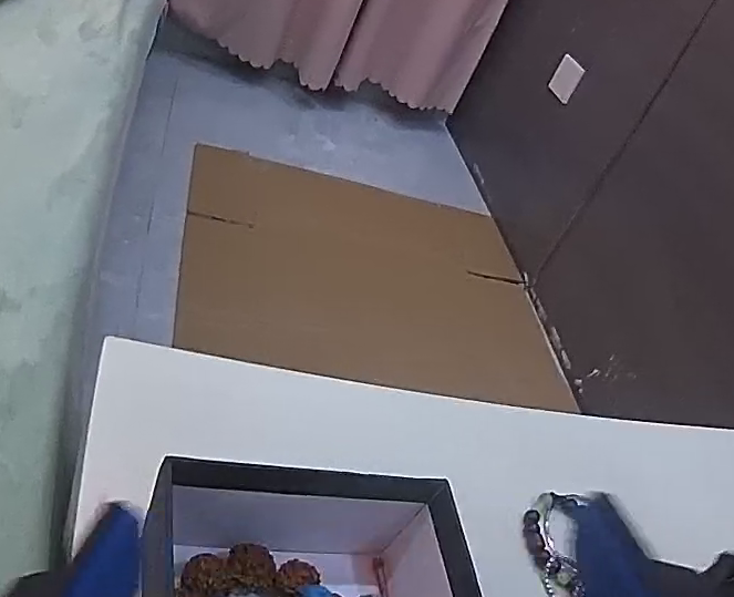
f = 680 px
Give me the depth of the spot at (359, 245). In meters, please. 1.278 m.
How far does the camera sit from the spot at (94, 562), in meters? 0.096 m.
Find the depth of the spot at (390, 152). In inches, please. 63.9 in.
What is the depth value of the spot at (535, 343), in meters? 1.252 m.
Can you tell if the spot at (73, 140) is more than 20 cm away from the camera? Yes.
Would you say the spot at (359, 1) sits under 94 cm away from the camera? No.
